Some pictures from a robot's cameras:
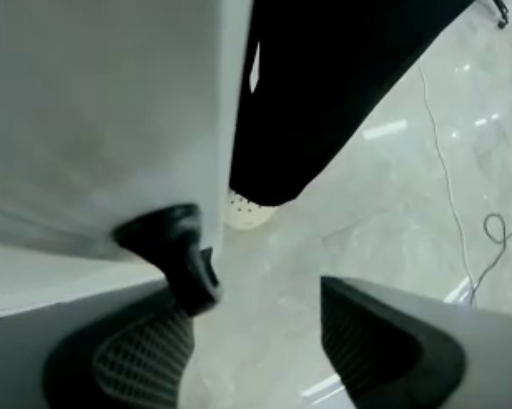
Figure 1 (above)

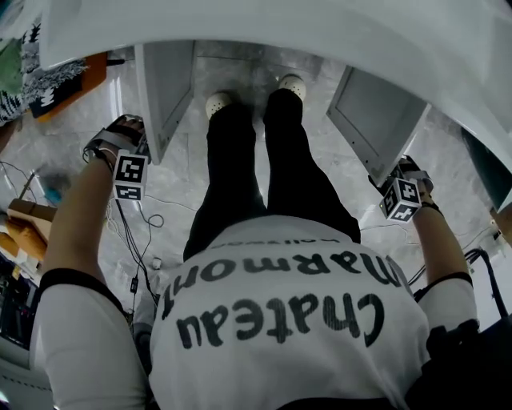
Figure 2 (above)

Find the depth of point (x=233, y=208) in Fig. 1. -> It's roughly 59.5 cm from the lens.
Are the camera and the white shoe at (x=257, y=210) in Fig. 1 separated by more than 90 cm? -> No
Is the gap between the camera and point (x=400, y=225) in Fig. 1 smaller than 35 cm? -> No
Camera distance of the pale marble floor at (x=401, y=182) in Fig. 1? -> About 71.2 cm from the camera.
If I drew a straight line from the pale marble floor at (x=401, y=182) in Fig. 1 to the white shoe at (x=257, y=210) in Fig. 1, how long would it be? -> Roughly 47.2 cm in a straight line.
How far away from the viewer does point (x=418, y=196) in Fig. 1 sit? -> Depth: 71.3 cm.
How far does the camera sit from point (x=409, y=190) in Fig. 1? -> About 71.2 cm from the camera.
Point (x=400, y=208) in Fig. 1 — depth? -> It's about 69.7 cm away.
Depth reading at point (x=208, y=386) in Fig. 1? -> That's 55.5 cm.
